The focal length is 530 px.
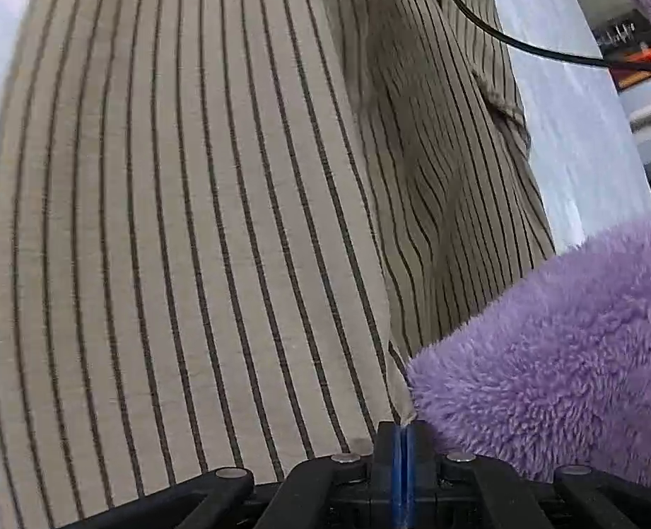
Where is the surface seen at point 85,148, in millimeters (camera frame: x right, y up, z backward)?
(-100, 49, -198)

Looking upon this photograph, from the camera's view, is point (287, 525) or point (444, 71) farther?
point (444, 71)

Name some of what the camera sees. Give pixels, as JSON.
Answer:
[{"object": "striped shirt", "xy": [177, 205]}]

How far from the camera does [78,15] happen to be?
0.20m

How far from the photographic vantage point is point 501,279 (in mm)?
366

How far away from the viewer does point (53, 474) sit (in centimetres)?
14.9

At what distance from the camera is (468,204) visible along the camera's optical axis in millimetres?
368

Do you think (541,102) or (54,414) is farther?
(541,102)

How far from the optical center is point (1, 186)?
0.556ft

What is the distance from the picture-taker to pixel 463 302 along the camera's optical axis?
0.33 metres

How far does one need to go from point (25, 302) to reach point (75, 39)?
0.390 ft

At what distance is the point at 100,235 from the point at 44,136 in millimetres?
48

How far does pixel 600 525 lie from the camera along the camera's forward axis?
0.211 ft

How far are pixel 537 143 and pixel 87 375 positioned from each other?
1.637ft

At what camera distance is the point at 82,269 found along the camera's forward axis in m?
0.18

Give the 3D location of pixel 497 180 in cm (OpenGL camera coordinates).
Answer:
(14.1, 7.1, -41.6)

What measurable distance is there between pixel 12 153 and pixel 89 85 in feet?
0.16

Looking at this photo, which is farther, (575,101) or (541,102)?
(575,101)
